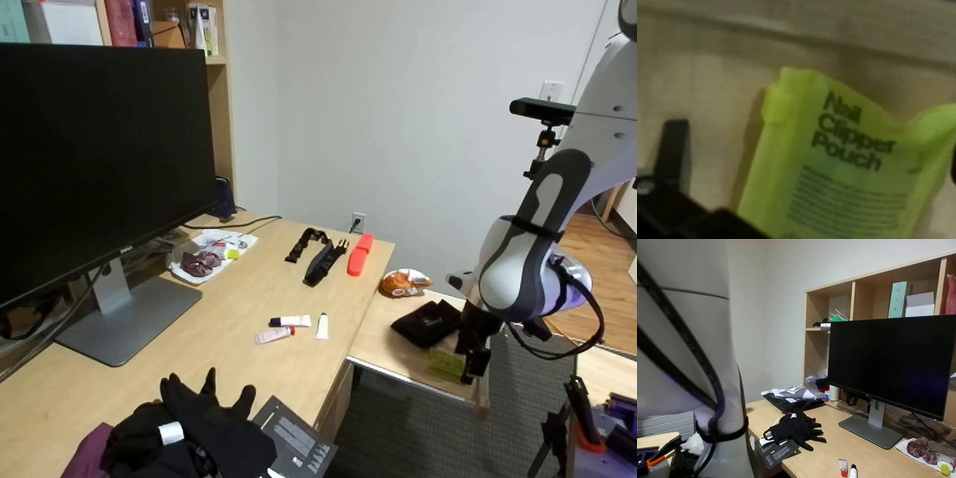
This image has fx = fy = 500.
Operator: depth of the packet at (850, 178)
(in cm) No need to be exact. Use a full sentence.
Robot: The distance between the lens and the packet at (850, 178) is 15 cm.
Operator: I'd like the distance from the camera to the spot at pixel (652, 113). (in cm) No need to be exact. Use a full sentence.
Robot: From where the picture was taken, the spot at pixel (652, 113) is about 15 cm away.
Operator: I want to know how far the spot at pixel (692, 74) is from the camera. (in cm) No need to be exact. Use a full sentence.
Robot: The distance from the camera to the spot at pixel (692, 74) is 14 cm.
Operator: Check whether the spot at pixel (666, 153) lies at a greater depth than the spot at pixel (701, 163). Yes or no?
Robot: No.
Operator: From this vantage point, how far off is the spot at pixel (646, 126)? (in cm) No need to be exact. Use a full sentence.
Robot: The camera is separated from the spot at pixel (646, 126) by 15 cm.
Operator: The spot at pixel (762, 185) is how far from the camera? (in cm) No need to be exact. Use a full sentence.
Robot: The range from the camera to the spot at pixel (762, 185) is 15 cm.
